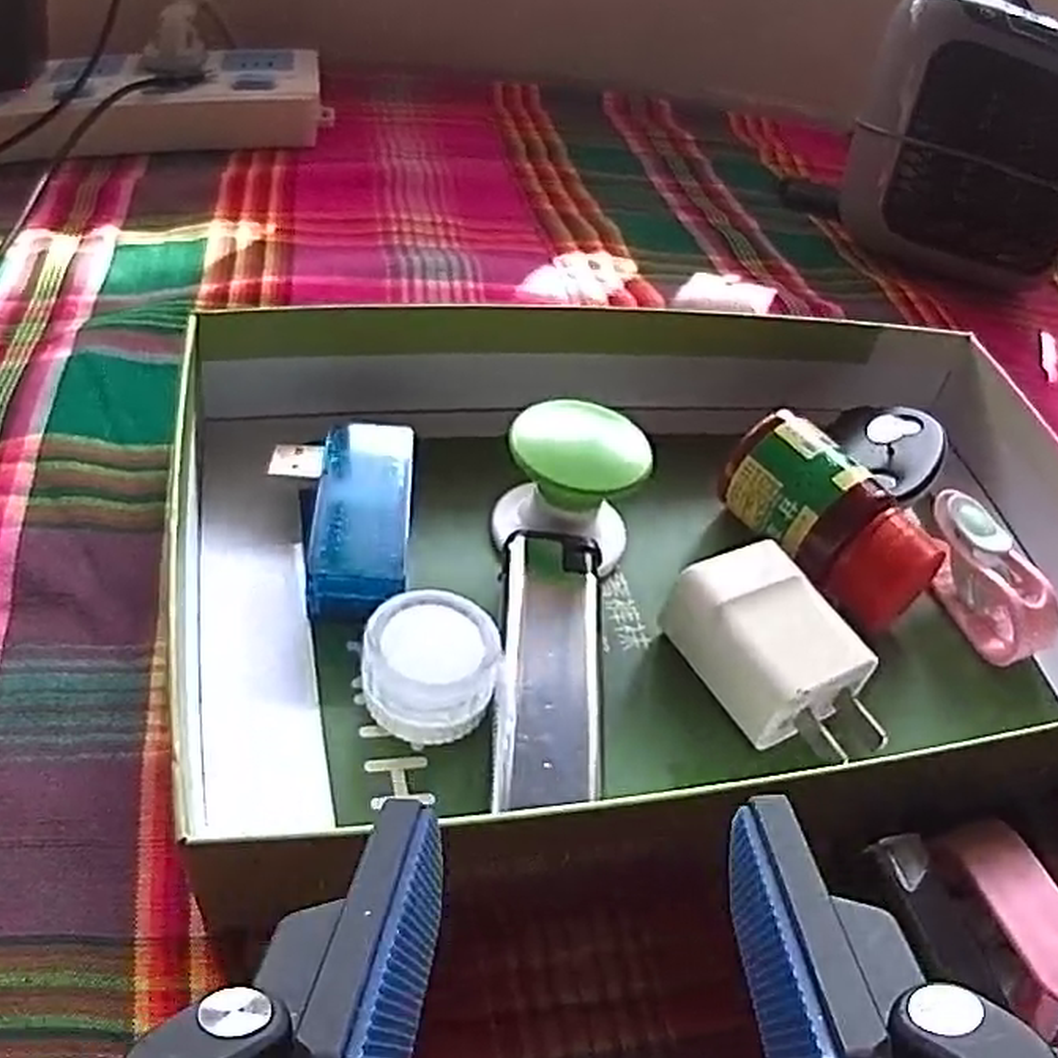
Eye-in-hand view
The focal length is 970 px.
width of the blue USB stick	0.022 m
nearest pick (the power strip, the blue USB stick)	the blue USB stick
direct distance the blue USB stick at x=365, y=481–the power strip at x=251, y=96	0.251 m
